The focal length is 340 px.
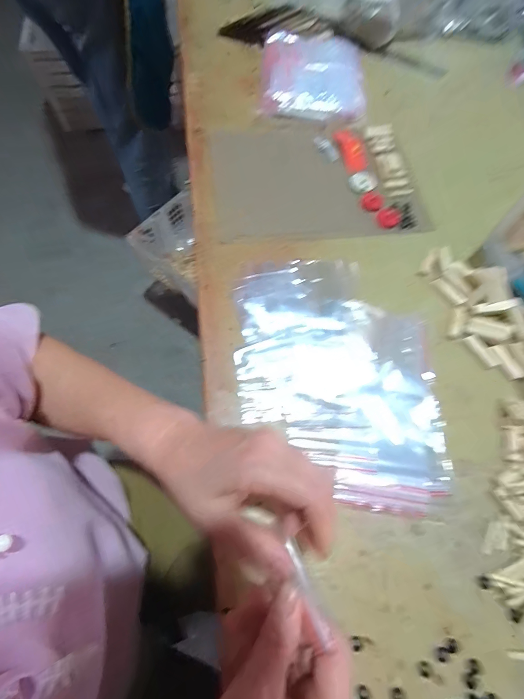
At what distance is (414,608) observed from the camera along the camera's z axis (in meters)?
0.28

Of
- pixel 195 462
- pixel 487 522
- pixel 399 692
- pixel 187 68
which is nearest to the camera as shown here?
pixel 195 462

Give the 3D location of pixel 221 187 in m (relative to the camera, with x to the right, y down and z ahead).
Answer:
(-0.056, -0.224, 0.467)

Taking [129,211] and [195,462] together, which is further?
[129,211]

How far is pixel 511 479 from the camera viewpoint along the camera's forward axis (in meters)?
0.32

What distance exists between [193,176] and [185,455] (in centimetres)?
40.0

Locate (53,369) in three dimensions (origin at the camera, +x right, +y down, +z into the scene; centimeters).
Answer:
(-19.9, 2.0, 32.1)

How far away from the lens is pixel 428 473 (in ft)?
1.04

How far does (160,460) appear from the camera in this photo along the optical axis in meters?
0.25

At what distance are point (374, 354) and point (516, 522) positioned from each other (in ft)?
0.64

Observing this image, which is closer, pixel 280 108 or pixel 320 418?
pixel 320 418

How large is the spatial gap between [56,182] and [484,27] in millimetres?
1858

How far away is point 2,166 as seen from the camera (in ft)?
5.60

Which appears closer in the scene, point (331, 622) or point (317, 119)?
point (331, 622)

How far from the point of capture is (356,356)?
1.192 feet

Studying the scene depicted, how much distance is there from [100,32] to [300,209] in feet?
2.23

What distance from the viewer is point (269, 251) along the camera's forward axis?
425 millimetres

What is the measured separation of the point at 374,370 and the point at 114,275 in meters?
1.30

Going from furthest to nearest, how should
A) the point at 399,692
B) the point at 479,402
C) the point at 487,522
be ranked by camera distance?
the point at 479,402 → the point at 487,522 → the point at 399,692

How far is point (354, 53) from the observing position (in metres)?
0.60

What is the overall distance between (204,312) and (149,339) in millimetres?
1016

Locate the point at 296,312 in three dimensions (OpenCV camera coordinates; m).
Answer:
(0.039, -0.042, 0.385)

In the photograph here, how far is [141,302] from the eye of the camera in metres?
1.37
